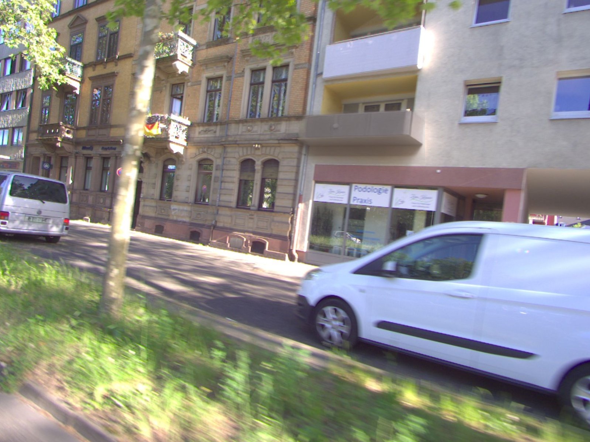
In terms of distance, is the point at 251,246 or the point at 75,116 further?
the point at 75,116

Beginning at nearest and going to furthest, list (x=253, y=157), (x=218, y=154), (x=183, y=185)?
(x=253, y=157), (x=218, y=154), (x=183, y=185)

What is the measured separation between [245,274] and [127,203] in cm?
621

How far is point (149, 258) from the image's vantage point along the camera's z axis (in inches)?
415

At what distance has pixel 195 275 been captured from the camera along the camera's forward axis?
27.7ft

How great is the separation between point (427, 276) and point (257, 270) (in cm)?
809

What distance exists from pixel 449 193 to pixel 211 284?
31.2 ft

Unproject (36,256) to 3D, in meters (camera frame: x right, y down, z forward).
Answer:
(-5.28, 0.70, 7.26)

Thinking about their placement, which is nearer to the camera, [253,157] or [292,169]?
[292,169]

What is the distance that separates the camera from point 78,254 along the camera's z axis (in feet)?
30.1

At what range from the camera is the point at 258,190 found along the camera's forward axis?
15.2 m

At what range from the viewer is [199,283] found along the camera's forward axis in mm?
7518

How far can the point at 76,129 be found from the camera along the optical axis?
22829 millimetres

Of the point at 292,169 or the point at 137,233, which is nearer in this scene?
the point at 292,169

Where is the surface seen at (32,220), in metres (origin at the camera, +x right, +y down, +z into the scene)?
(-7.07, -0.03, 9.59)

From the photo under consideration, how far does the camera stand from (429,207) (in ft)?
38.6

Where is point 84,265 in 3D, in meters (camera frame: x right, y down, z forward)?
(-4.53, 0.91, 7.70)

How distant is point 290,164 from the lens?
14349 millimetres

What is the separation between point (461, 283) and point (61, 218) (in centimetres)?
1059

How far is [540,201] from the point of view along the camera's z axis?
16483 millimetres

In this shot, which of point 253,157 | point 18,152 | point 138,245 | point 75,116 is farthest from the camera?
point 18,152

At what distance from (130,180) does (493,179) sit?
1024 centimetres

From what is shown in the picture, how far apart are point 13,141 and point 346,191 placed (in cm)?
2823
